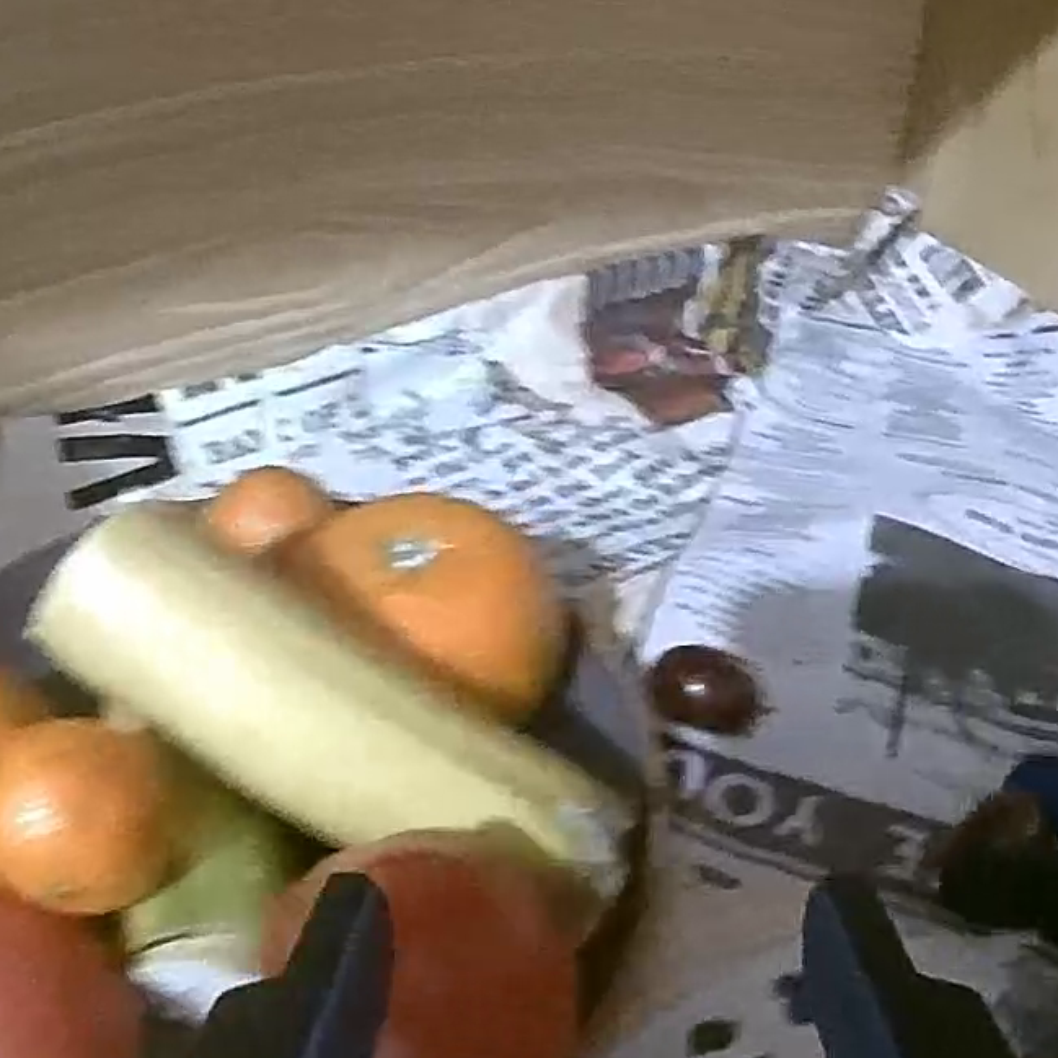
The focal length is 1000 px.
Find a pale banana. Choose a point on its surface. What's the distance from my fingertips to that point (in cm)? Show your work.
Where the fingertips would meet: pixel (598, 898), depth: about 13.1 cm
Pale banana: pixel (305, 718), depth: about 15.9 cm
Ahead = object depth - fingertip depth = 15.9 - 13.1 = 2.8 cm
Right of the fingertips: about -4.8 cm
Down from the fingertips: about -2.2 cm
Straight-line distance = sqrt(ahead^2 + right^2 + down^2) = sqrt(2.8^2 + (-4.8)^2 + (-2.2)^2) = 6.0 cm
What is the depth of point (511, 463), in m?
0.343
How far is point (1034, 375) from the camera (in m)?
0.396
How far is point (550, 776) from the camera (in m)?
0.172
